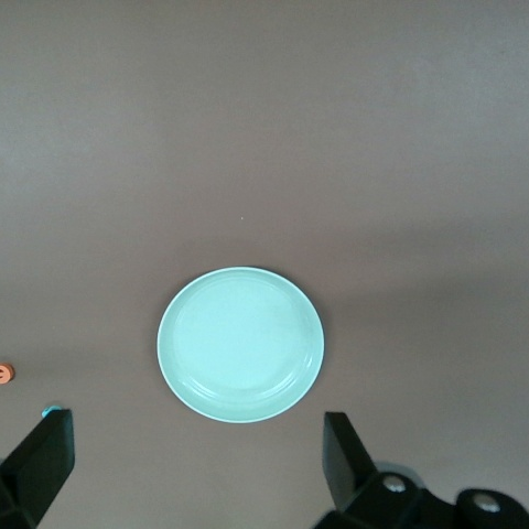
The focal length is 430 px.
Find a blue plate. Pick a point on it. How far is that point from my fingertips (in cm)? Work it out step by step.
Where the fingertips would meet: at (202, 421), depth ~ 16.4 cm
Blue plate: at (241, 333), depth ~ 52.5 cm
Forward = object depth - fingertip depth = 52.5 - 16.4 = 36.1 cm
Right of the fingertips ~ 2.4 cm
Down from the fingertips ~ 2.3 cm
Straight-line distance = sqrt(forward**2 + right**2 + down**2) = sqrt(36.1**2 + 2.4**2 + 2.3**2) = 36.3 cm
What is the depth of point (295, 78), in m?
0.462
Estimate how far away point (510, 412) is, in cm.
54.7
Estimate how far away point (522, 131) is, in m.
0.471
